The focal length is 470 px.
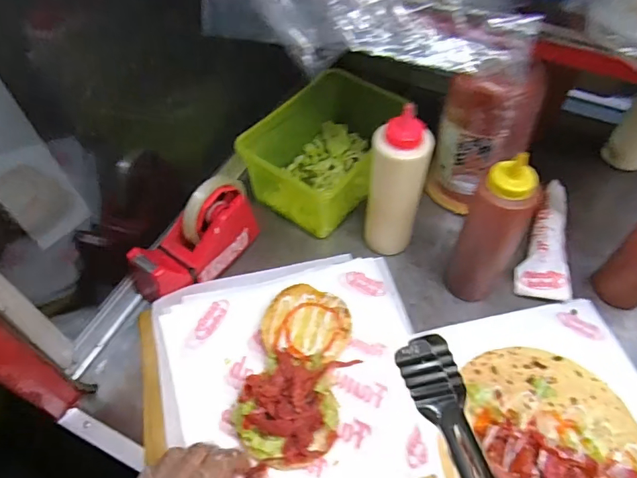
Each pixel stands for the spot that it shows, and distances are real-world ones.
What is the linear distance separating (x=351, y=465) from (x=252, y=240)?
289 millimetres

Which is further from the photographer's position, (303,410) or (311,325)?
(311,325)

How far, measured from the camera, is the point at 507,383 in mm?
498

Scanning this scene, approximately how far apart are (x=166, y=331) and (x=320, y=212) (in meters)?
0.23

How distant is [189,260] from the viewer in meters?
0.54

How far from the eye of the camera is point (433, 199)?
0.65m

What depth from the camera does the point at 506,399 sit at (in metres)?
0.49

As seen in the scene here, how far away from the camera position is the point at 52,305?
21.42 inches

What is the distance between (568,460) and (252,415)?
30.0 centimetres

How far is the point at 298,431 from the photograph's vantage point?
0.44 m

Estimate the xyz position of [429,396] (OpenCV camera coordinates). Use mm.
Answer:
(78, 110, 327)

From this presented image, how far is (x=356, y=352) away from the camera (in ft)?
1.73

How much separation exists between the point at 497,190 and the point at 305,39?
223mm

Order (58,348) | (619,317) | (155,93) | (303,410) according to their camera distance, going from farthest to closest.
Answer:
(155,93) > (619,317) > (58,348) > (303,410)

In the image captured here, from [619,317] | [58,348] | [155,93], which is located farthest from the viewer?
[155,93]

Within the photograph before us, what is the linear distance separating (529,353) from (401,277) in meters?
0.17

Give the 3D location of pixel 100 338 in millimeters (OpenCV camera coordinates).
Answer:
(-253, 115, 546)

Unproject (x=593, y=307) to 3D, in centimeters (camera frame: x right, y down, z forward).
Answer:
(32.4, 8.1, 54.8)

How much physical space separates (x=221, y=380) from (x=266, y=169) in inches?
10.13

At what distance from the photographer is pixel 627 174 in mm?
683

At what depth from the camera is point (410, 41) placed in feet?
1.33

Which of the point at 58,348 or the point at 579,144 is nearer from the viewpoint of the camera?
the point at 58,348

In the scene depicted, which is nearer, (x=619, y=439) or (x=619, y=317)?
(x=619, y=439)
